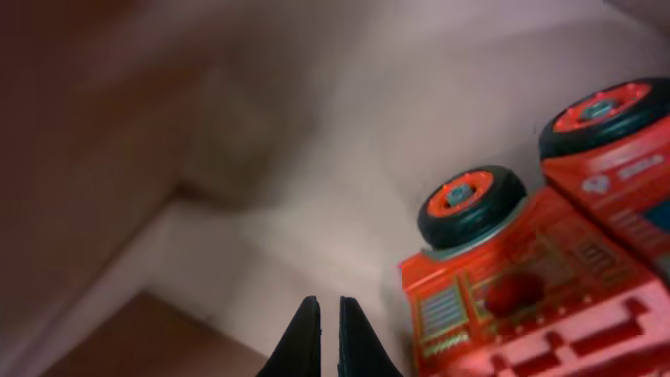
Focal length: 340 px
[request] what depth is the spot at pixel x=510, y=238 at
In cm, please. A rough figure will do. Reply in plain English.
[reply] Somewhere near 9 centimetres.
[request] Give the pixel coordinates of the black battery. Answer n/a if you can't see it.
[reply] n/a
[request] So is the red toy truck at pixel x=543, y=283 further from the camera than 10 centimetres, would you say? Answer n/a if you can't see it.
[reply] No.
